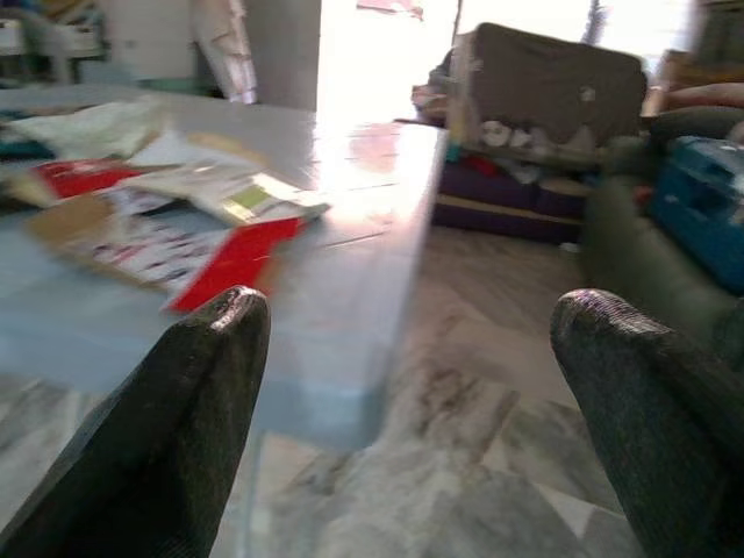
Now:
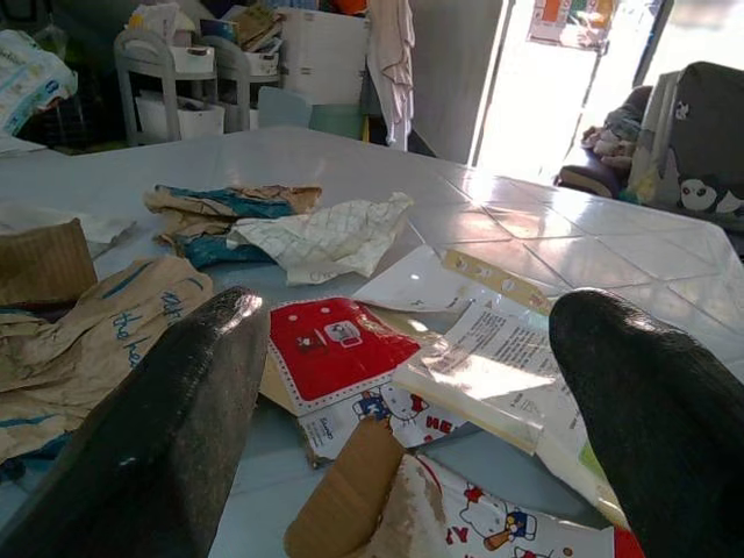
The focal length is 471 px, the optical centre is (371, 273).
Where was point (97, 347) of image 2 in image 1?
out of view
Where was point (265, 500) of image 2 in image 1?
[21, 240]
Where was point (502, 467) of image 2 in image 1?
[188, 219]
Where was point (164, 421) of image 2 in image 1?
on the gripper
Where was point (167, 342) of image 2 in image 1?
on the gripper
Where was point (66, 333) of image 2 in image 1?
out of view
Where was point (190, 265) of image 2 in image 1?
out of view
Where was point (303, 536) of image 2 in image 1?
[31, 228]
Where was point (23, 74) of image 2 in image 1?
out of view
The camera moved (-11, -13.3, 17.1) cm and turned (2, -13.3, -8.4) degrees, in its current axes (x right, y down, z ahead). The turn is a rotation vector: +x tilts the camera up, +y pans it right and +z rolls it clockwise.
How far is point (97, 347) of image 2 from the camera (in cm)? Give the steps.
Same point in image 1: out of view, so can't triangulate
Depth by eye ≈ 20.8 cm
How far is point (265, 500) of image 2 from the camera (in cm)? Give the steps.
Same point in image 1: (21, 240)
Lens distortion: small
With the camera's turn undone = (21, 240) rotated by (-2, 13.3, 8.4) degrees = (174, 223)
Disparity in y = 223 − 500 = -277 px
Pixels from centre = 223 − 273 = -50 px
Depth = (focal length × move down − pixels from centre × move ahead) ÷ disparity = (471 × (-13.3) − (-50) × 17.1) ÷ (-277) = (-6264.3 − (-855)) ÷ (-277) = -5409.3 ÷ (-277) = 19.5 cm
